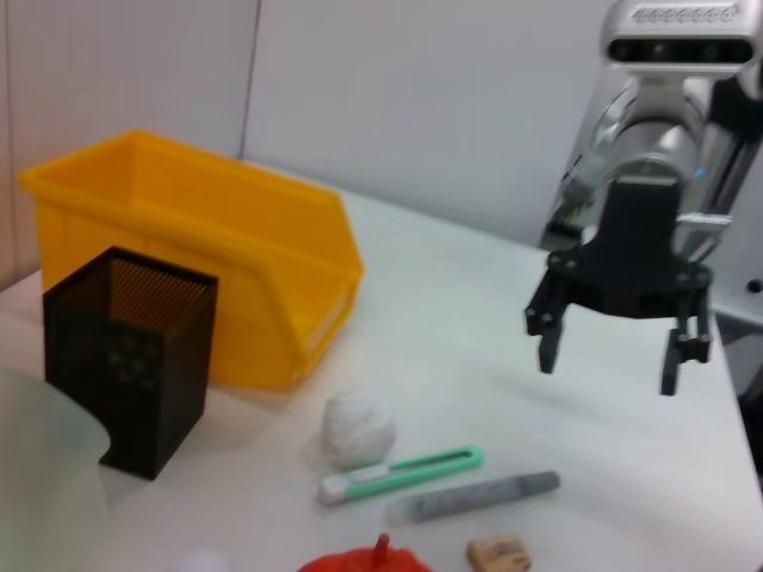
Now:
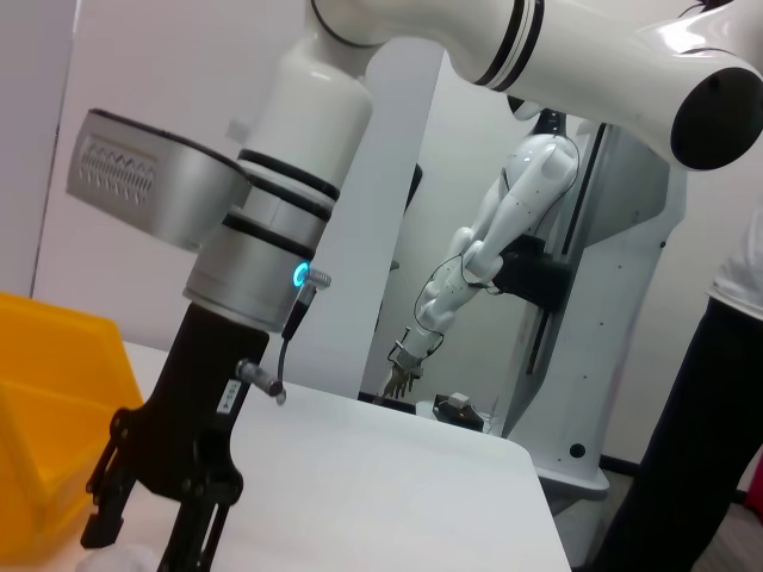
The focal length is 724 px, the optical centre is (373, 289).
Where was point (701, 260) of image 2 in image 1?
out of view
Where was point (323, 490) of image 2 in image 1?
[511, 340]
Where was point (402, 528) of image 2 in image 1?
[583, 380]
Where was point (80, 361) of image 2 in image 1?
[309, 227]
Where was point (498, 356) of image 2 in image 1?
hidden
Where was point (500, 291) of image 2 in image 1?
hidden
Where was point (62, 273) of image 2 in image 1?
[269, 122]
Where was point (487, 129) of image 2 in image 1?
out of view
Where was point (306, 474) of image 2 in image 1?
[495, 325]
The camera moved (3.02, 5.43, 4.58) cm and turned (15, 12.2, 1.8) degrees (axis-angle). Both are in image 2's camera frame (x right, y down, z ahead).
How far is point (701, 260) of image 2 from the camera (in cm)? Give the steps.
In image 1: out of view, so can't triangulate
Estimated depth ≈ 287.3 cm
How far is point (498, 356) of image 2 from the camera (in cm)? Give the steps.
In image 1: hidden, so can't triangulate
Estimated depth ≈ 273.1 cm
